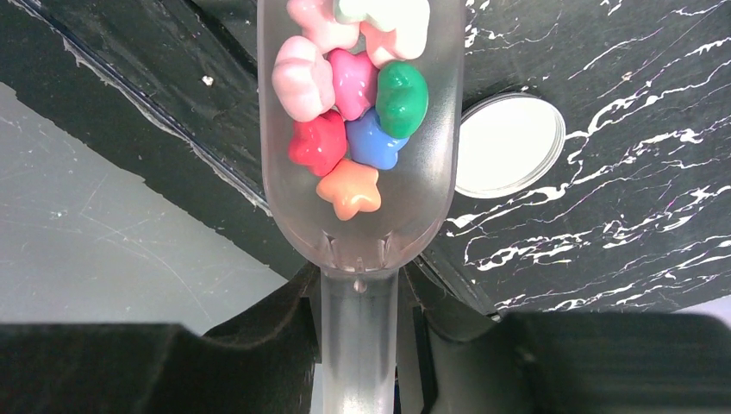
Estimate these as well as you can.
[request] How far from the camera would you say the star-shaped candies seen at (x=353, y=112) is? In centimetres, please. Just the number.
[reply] 10.5
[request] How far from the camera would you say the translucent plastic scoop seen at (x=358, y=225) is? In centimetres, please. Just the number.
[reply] 11.2
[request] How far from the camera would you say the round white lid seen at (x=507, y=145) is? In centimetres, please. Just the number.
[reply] 26.4
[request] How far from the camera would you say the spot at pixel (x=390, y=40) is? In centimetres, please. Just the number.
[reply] 10.1
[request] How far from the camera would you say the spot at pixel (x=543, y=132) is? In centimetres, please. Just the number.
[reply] 25.8
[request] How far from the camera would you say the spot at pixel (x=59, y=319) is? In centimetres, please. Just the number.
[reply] 38.7
